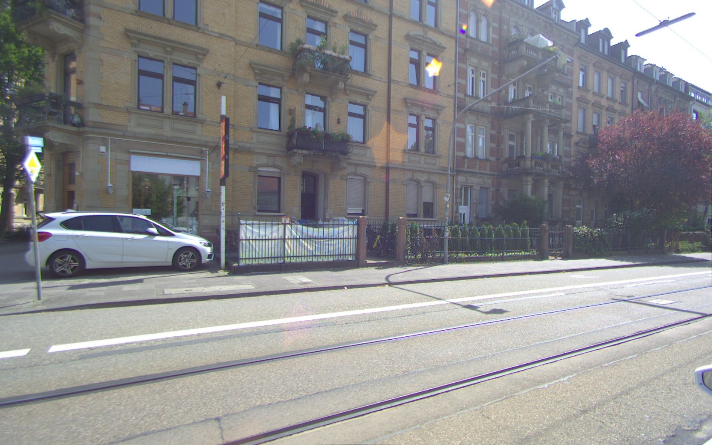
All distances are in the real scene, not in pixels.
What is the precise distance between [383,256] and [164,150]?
9497 mm

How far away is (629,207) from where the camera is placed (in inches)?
988

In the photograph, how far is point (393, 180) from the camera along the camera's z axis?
20127mm

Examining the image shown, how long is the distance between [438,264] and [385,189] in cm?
788

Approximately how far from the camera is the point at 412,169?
20699 millimetres

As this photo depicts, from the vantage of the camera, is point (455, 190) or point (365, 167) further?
point (455, 190)

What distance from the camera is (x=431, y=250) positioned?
1352 centimetres

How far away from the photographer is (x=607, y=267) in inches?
559

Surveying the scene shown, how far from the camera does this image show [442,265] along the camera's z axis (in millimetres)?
12568

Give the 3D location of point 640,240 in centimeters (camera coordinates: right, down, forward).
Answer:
(1736, 91, 2251)

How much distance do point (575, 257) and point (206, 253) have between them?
16.0 m

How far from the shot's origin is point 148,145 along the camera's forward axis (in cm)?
1418

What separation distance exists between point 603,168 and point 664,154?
3.38m

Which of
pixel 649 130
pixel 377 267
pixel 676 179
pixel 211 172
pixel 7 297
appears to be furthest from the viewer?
pixel 649 130

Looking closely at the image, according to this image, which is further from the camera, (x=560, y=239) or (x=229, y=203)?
(x=560, y=239)

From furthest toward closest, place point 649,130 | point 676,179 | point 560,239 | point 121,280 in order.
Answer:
1. point 649,130
2. point 676,179
3. point 560,239
4. point 121,280

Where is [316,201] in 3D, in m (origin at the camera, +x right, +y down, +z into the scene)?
(-2.24, -1.18, 19.20)

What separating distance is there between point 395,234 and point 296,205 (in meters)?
6.30

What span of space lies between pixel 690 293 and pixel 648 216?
16738 millimetres

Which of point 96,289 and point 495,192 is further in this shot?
point 495,192

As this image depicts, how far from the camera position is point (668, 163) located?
835 inches

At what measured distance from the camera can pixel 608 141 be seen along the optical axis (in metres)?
24.0

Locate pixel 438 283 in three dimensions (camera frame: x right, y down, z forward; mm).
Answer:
(2062, 1443, 9463)
